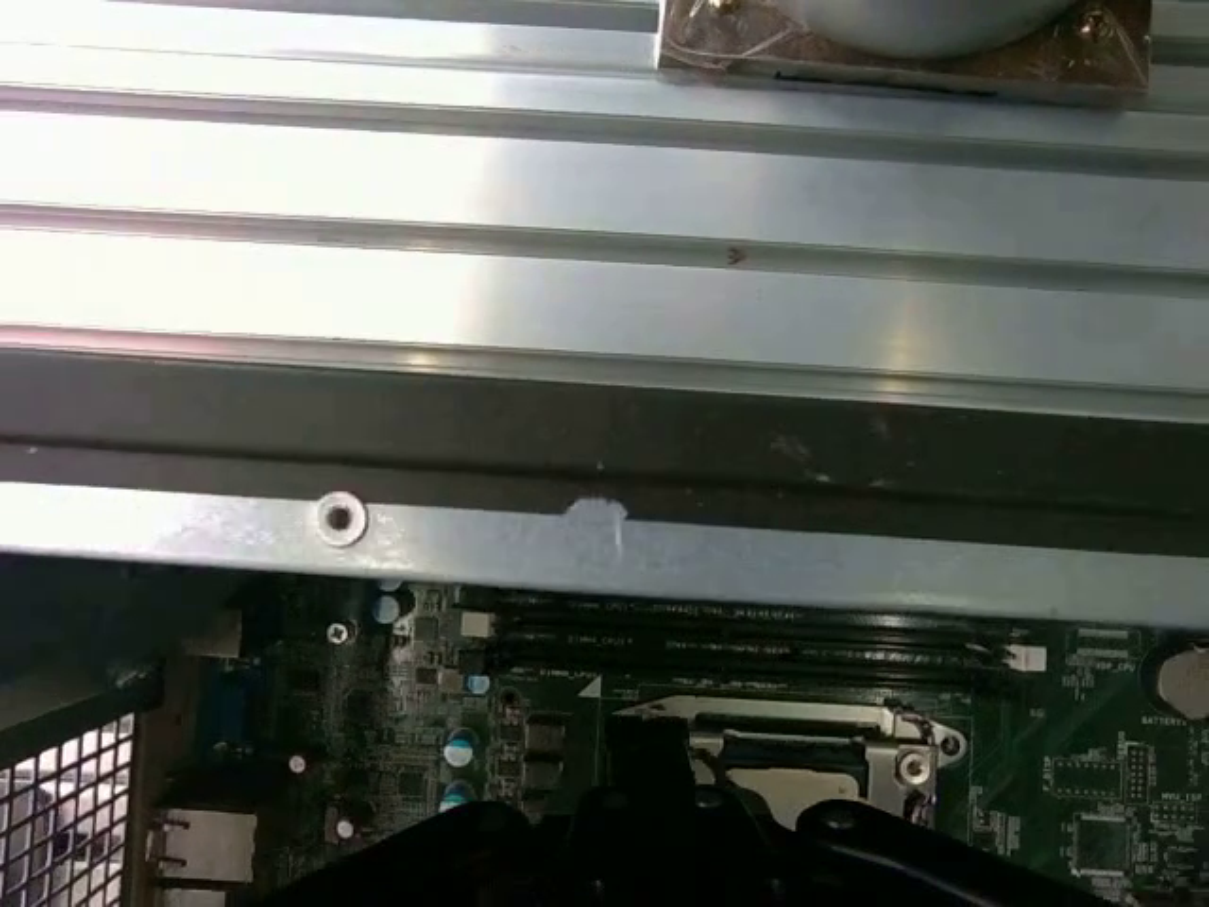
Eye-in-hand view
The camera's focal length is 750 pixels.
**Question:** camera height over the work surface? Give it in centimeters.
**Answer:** ~23.8 cm

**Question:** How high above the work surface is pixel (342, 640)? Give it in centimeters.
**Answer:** ~2.3 cm

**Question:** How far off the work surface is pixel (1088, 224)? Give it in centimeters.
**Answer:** ~0.0 cm

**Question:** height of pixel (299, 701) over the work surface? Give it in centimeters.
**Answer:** ~2.2 cm

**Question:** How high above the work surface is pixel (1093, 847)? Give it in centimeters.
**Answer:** ~2.2 cm

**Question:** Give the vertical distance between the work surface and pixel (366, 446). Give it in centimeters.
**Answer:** ~17.2 cm

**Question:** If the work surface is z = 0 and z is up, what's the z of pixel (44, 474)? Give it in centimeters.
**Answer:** ~17.0 cm

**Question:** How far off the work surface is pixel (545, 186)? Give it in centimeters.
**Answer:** ~0.0 cm

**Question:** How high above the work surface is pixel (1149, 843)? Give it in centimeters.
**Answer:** ~2.2 cm

